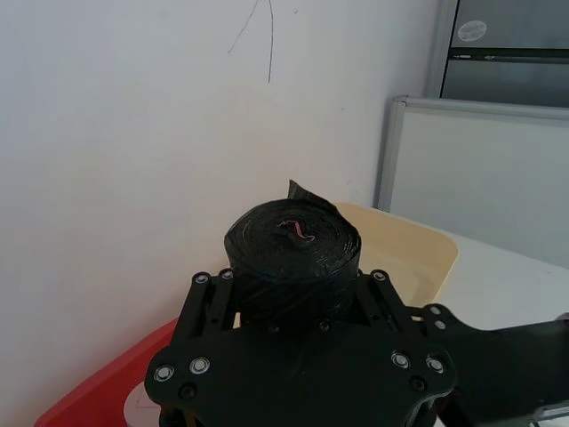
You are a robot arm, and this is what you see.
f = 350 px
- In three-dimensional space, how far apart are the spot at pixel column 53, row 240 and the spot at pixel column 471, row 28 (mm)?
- approx 1365 mm
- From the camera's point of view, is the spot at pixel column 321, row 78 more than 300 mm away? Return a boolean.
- true
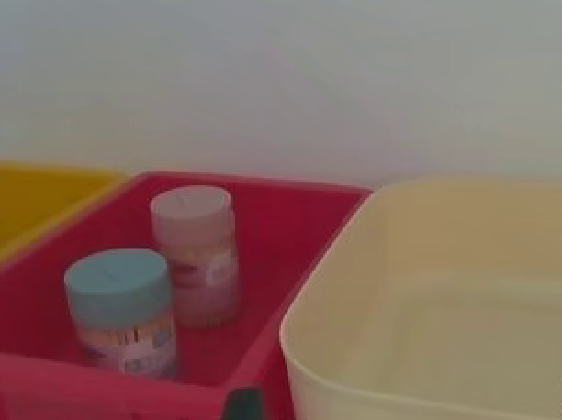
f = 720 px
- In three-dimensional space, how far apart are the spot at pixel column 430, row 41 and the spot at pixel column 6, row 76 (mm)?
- approx 352 mm
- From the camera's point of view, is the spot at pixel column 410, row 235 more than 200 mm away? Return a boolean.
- true
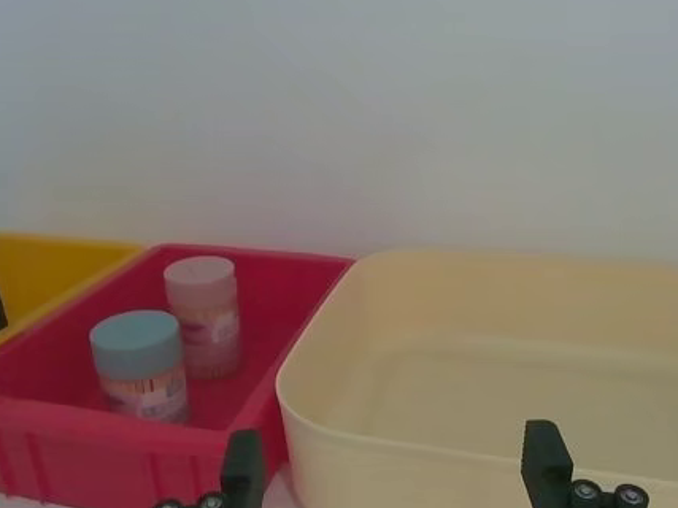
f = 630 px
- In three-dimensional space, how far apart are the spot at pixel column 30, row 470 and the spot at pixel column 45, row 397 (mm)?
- approx 60 mm
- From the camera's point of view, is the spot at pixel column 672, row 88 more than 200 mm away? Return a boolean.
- true
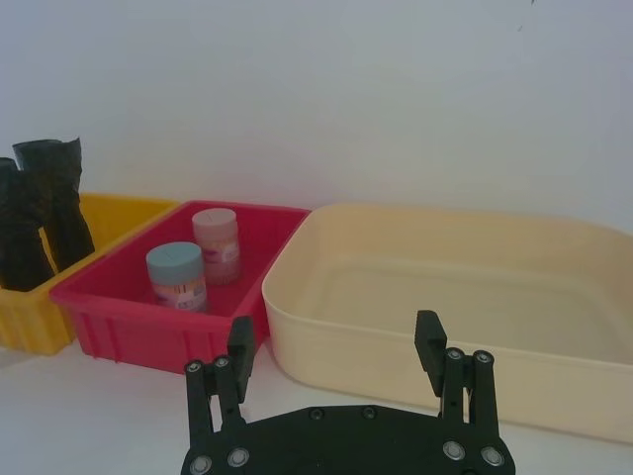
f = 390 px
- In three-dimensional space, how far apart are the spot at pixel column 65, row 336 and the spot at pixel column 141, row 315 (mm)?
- approx 119 mm
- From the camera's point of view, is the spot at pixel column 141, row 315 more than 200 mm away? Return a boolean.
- true
